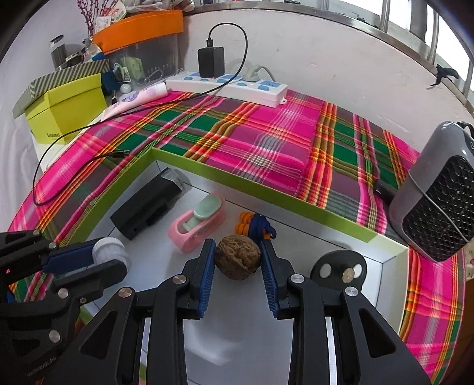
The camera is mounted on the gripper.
Seen from the wrist camera, is moving the black disc toward the pink holder at (197, 227) a move to the right or to the left?
=> Left
hey, in this photo is the brown walnut on the left or right side of the black disc?
=> Left
